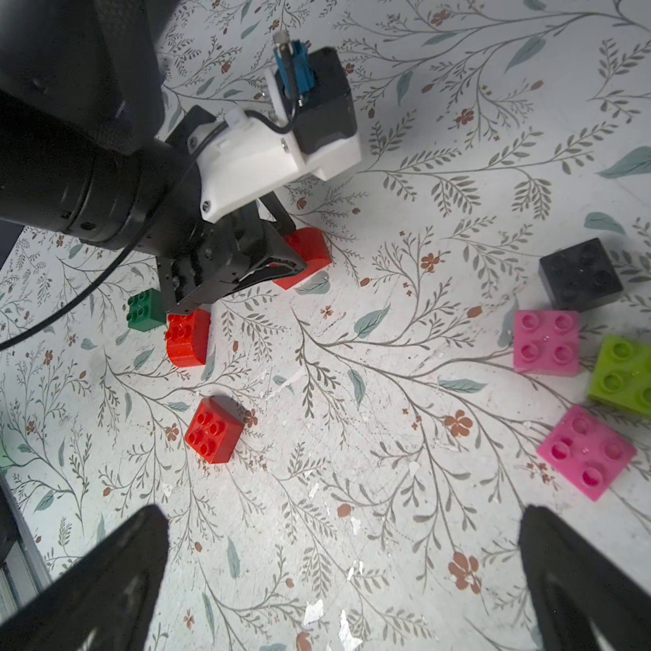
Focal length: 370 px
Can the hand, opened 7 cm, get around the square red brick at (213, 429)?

Yes.

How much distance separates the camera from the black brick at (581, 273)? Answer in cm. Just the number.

20.4

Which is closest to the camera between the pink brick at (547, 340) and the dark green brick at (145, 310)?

pink brick

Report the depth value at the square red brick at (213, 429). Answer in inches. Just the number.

11.1

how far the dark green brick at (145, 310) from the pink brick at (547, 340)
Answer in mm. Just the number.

346

